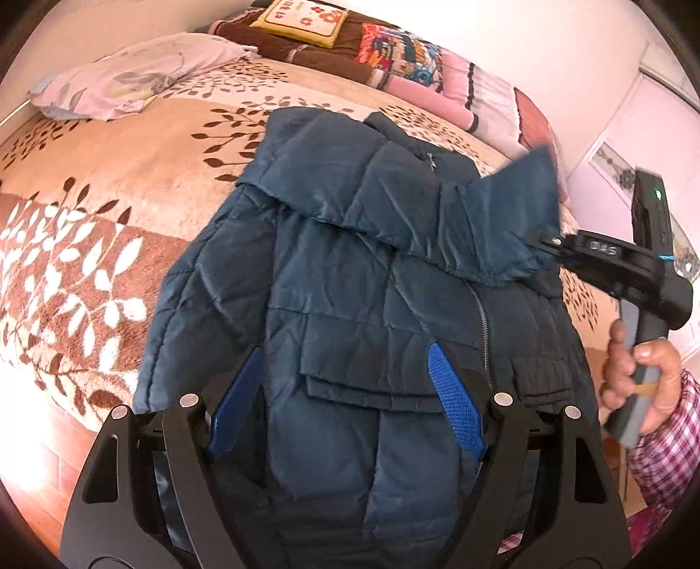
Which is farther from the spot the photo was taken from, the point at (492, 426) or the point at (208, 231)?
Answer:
the point at (208, 231)
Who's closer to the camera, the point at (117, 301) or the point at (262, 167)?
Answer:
the point at (117, 301)
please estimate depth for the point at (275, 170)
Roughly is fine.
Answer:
around 9 in
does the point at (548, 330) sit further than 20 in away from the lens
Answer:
no
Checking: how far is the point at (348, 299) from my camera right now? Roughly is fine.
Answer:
around 7 in
